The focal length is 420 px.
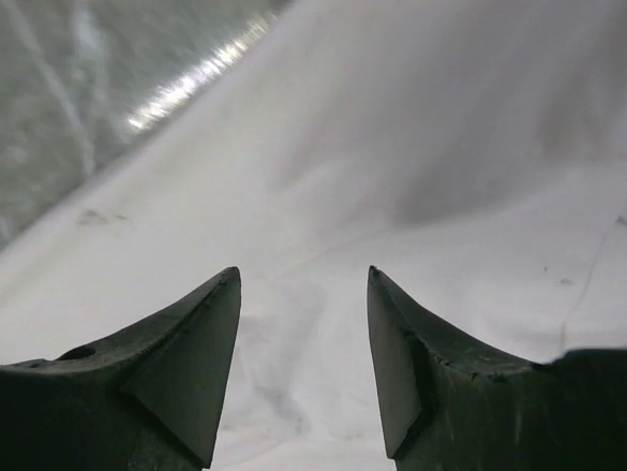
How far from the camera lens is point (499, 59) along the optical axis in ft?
0.47

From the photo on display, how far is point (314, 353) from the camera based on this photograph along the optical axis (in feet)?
0.79

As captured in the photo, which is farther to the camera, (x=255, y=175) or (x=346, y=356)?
(x=346, y=356)

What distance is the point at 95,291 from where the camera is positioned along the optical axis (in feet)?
0.81

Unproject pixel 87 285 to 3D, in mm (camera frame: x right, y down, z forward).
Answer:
(-132, 29, 246)

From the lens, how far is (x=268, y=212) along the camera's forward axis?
196 mm

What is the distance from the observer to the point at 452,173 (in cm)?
17.0

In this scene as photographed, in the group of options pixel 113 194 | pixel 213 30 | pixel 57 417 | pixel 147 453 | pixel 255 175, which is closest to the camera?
pixel 57 417

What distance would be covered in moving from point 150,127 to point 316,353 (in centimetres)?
14.7

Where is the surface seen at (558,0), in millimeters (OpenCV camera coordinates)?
(79, -76, 132)

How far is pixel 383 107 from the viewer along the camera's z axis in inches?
6.33

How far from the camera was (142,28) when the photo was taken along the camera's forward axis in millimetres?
161

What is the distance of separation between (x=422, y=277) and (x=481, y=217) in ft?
0.13

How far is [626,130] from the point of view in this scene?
0.15 m

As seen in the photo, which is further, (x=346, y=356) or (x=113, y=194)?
(x=346, y=356)

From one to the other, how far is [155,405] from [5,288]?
247 millimetres

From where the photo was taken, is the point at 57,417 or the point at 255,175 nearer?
the point at 57,417

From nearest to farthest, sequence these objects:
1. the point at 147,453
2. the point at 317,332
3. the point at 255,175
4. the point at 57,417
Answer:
the point at 57,417 → the point at 147,453 → the point at 255,175 → the point at 317,332

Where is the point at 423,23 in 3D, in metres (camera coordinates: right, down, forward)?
(0.038, -0.073, 0.143)

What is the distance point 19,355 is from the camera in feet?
0.97

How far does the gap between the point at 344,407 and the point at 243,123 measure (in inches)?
7.03

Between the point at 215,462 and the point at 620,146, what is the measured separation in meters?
0.33

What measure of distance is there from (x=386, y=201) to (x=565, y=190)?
0.07 meters
